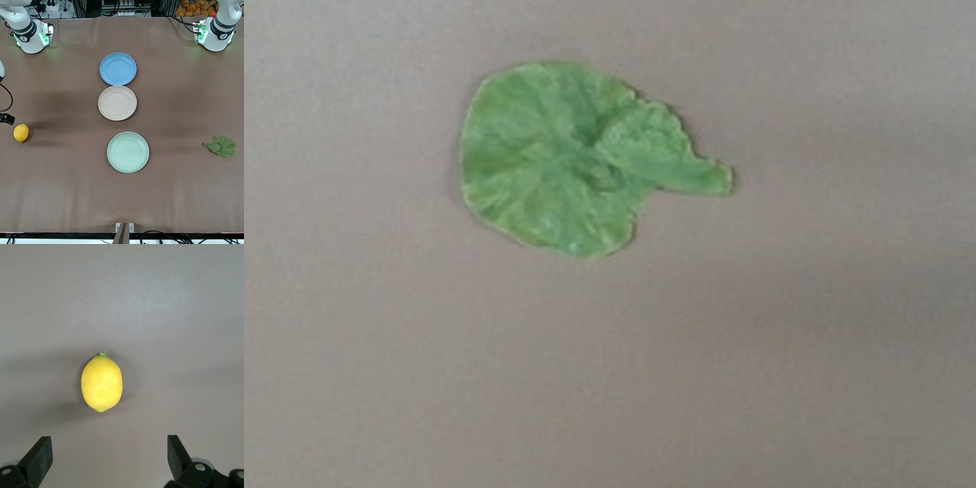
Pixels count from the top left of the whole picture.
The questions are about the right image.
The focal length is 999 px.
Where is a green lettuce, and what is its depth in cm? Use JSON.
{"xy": [568, 157], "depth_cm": 55.2}
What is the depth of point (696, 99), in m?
0.553
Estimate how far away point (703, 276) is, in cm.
56.6
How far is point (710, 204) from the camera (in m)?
0.561
